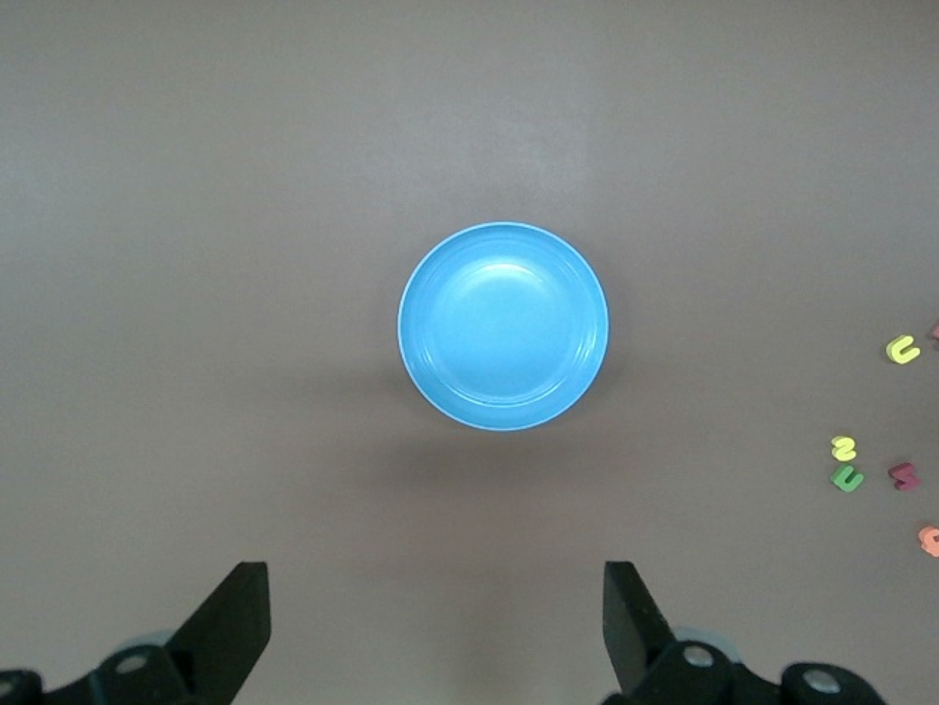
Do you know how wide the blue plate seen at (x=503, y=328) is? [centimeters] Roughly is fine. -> It measures about 20 centimeters.
